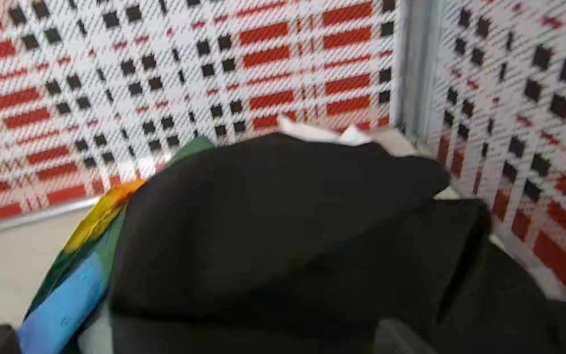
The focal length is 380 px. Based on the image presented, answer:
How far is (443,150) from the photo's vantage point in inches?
24.07

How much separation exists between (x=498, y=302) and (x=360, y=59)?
386 mm

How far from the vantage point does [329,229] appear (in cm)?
25.4

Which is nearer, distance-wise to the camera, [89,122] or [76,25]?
[76,25]

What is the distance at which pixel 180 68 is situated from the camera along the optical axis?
1.677 feet

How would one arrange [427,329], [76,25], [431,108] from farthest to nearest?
[431,108] → [76,25] → [427,329]

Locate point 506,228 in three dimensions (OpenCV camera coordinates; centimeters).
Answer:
(25.8, 5.3, 53.5)

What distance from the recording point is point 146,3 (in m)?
0.439

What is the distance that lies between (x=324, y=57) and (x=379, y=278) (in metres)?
0.380

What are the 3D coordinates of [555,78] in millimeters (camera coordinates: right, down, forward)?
(242, -89, 404)

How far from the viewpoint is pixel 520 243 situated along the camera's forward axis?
520mm

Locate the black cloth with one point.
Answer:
(269, 247)

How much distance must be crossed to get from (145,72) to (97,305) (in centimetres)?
32.0

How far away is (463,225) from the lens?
274mm

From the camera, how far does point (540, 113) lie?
1.420 feet

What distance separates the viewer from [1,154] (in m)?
0.506

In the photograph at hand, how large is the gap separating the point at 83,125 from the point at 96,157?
0.060 meters

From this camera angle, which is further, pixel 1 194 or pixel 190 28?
pixel 1 194
